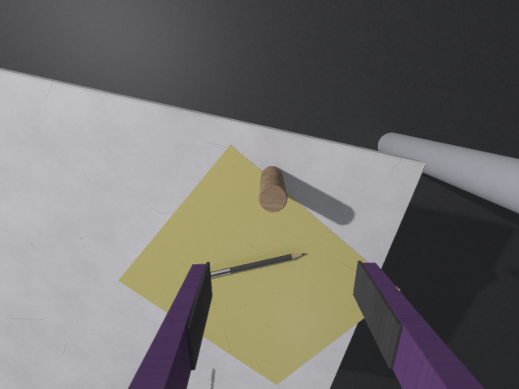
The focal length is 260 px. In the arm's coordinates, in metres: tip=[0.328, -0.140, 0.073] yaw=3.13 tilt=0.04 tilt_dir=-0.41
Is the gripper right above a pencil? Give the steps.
Pencil: pixel (255, 264)
Where the gripper would land: (276, 197)
Offset right in the image ~ -0.022 m
Offset up in the image ~ -0.105 m
Image right, in the arm's axes = (cos(yaw), sin(yaw)) = (cos(3.13), sin(3.13)) = (-1.000, 0.012)
Image up, in the arm's axes = (-sin(yaw), cos(yaw)) = (-0.012, -1.000)
Move = offset right * image right + offset up * image up = -0.022 * (-1.000, 0.012) + (-0.105) * (-0.012, -1.000) = (0.023, 0.105) m
Goal = tip + move = (0.328, -0.140) + (0.023, 0.105) = (0.351, -0.035) m
Length of the move = sqrt(0.023**2 + 0.105**2) = 0.107 m
Lined up (within 0.02 m)? 0.107 >= 0.02, so no
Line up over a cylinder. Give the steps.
Cylinder: pixel (272, 190)
Where the gripper would land: (276, 197)
Offset right in the image ~ -0.003 m
Offset up in the image ~ 0.006 m
Image right, in the arm's axes = (cos(yaw), sin(yaw)) = (cos(3.13), sin(3.13)) = (-1.000, 0.012)
Image up, in the arm's axes = (-sin(yaw), cos(yaw)) = (-0.012, -1.000)
Move = offset right * image right + offset up * image up = -0.003 * (-1.000, 0.012) + 0.006 * (-0.012, -1.000) = (0.003, -0.006) m
Goal = tip + move = (0.328, -0.140) + (0.003, -0.006) = (0.331, -0.146) m
Length of the move = sqrt(0.003**2 + (-0.006)**2) = 0.007 m
Lined up before the move (within 0.02 m)? 0.007 < 0.02, so yes
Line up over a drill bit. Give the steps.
Drill bit: pixel (212, 378)
Where the gripper would land: (276, 197)
Offset right in the image ~ -0.086 m
Offset up in the image ~ -0.296 m
Image right, in the arm's axes = (cos(yaw), sin(yaw)) = (cos(3.13), sin(3.13)) = (-1.000, 0.012)
Image up, in the arm's axes = (-sin(yaw), cos(yaw)) = (-0.012, -1.000)
Move = offset right * image right + offset up * image up = -0.086 * (-1.000, 0.012) + (-0.296) * (-0.012, -1.000) = (0.090, 0.295) m
Goal = tip + move = (0.328, -0.140) + (0.090, 0.295) = (0.418, 0.155) m
Length of the move = sqrt(0.090**2 + 0.295**2) = 0.308 m
Lined up before the move (within 0.02 m)? 0.308 >= 0.02, so no
